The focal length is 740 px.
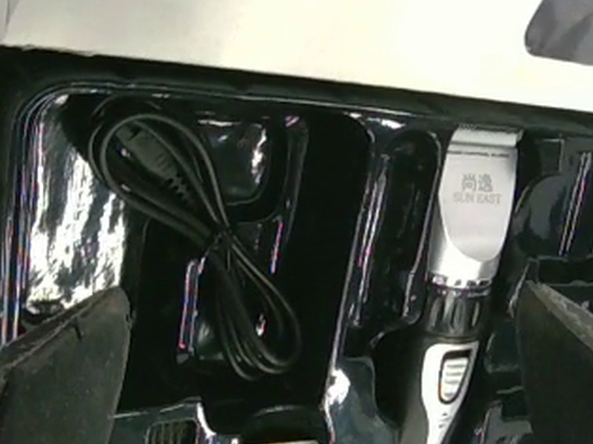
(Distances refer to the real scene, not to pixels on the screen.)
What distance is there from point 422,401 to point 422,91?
0.12 m

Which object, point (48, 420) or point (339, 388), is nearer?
point (48, 420)

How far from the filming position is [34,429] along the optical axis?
0.10 metres

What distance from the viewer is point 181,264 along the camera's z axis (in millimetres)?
242

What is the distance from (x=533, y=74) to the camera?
229mm

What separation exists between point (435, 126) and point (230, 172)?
7.0 cm

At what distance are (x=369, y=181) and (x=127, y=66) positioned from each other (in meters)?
0.09

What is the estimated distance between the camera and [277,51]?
19.1 cm

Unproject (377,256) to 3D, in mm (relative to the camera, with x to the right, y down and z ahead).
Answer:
(27, 12, 248)

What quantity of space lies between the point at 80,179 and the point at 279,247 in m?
0.07

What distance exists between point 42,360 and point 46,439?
0.037 ft

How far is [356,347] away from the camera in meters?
0.26

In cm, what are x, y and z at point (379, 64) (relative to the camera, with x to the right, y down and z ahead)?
(2.3, -4.4, 20.6)

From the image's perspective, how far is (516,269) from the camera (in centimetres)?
27.9

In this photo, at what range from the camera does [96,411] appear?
0.13 metres

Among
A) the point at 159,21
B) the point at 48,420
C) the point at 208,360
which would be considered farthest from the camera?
the point at 208,360

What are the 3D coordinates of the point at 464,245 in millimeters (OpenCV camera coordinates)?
(60, 8, 264)

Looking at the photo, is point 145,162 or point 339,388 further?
point 339,388

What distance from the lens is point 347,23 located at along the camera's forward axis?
19.2cm

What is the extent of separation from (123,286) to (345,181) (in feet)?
0.26

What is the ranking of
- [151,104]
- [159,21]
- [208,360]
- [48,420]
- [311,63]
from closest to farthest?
[48,420] < [159,21] < [311,63] < [151,104] < [208,360]

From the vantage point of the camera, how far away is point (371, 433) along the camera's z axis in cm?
27.4
